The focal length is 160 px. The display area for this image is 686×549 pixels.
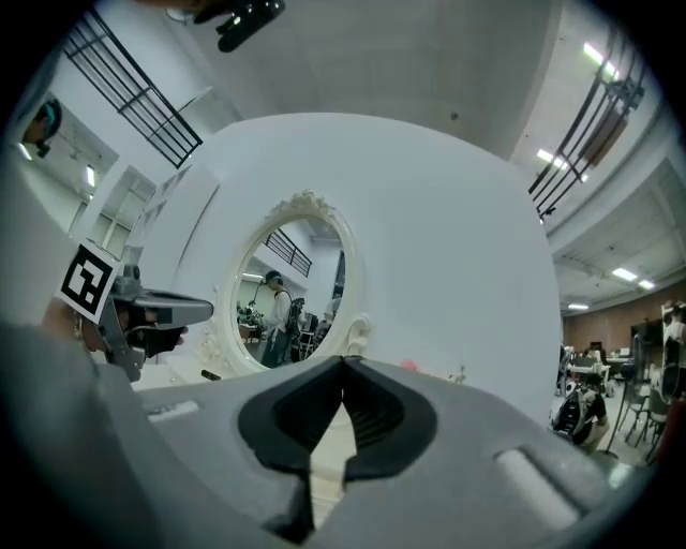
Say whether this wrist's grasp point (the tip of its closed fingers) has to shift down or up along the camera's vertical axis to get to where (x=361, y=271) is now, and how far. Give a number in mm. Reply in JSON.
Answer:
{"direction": "up", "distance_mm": 60}

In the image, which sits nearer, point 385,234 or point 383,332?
point 383,332

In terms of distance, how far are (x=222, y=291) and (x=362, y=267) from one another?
1.784ft

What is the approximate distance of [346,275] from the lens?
0.48 m

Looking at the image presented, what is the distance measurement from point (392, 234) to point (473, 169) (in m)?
0.57

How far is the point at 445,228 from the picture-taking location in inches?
19.10

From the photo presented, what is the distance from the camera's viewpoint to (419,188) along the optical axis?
1.836 feet

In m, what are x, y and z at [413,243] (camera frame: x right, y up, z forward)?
(0.220, 0.097, 0.487)

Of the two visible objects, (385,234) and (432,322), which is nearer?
(432,322)

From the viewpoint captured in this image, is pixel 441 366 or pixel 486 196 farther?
pixel 486 196

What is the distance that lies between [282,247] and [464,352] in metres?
0.71

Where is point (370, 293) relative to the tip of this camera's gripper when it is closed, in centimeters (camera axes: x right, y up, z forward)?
(8.2, -0.2, 35.2)

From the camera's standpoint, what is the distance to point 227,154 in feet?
3.59

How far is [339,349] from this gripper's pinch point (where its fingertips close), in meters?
0.33

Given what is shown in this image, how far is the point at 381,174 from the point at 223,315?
2.775 feet

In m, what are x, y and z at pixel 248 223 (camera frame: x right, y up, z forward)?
(-0.443, 0.234, 0.665)

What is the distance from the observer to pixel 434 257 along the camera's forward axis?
1.508 ft

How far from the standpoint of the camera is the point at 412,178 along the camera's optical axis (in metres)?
0.58

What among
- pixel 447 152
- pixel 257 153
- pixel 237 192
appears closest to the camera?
pixel 447 152

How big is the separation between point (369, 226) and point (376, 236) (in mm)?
47

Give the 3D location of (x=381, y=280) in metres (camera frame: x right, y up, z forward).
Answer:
(0.108, -0.018, 0.466)

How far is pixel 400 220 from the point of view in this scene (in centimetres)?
52.4

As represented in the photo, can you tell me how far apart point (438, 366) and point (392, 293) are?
0.778ft

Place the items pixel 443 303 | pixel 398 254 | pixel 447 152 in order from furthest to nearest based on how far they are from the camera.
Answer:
pixel 447 152 > pixel 398 254 > pixel 443 303

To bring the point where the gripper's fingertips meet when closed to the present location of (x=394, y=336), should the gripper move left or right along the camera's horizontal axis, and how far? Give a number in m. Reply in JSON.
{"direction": "right", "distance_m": 0.143}

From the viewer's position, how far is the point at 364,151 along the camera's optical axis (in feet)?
2.28

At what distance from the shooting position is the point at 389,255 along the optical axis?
0.49 m
